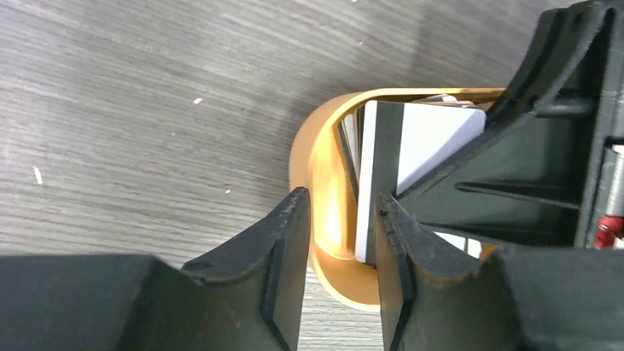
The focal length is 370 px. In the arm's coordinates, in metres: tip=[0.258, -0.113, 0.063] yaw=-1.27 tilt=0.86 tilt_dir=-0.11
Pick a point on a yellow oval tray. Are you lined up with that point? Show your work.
Yellow oval tray: at (332, 254)
Going straight down, the gripper lands at: (301, 179)
Error right in the image ≈ 0.010 m
Error up in the image ≈ -0.036 m
Image right, in the arm's axes = (cos(yaw), sin(yaw)) = (cos(-1.27), sin(-1.27)) = (0.296, -0.955)
Image up, in the arm's axes = (-sin(yaw), cos(yaw)) = (0.955, 0.296)
Move = error right · image right + error up · image up = 0.010 · (0.296, -0.955) + (-0.036) · (0.955, 0.296) = (-0.031, -0.020) m
Goal = tip + move = (0.258, -0.113) + (-0.031, -0.020) = (0.227, -0.133) m
Distance to move = √((-0.031)² + (-0.020)²) = 0.037 m
Lined up (within 0.02 m)? 0.037 ≥ 0.02, so no
